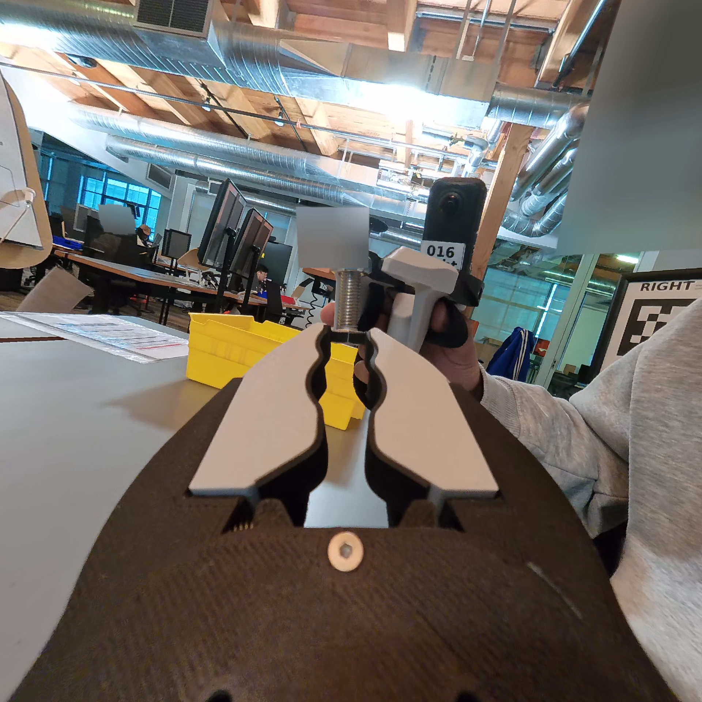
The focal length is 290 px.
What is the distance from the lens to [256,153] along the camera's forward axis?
4.628 meters

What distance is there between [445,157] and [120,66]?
4561 millimetres

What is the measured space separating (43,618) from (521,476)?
0.708ft

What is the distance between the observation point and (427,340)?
20.0 centimetres

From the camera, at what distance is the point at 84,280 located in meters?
2.455

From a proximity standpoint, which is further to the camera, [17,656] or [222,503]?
[17,656]

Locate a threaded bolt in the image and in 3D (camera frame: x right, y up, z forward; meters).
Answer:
[346,300], at (-0.002, 0.023, 0.134)

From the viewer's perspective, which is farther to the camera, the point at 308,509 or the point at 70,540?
the point at 308,509

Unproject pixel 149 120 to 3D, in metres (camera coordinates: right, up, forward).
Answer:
(-3.364, 3.852, 4.913)

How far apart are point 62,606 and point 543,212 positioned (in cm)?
454.7

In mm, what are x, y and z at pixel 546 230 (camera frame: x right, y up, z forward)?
(2356, 1450, 3545)

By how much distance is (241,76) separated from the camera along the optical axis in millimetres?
2543

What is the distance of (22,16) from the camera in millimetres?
2733

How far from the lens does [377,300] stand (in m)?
0.211

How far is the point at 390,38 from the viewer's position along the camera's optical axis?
236.8 cm

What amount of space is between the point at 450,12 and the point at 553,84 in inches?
39.73

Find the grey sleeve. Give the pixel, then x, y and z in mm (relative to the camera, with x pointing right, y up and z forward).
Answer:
(608,437), at (259, -87, 296)

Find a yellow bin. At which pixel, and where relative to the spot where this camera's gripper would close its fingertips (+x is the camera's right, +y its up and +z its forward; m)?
(235, 346), offset (-0.169, -0.002, 0.290)

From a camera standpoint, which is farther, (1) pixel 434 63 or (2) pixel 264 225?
(1) pixel 434 63

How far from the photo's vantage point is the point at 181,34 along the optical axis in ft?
7.440
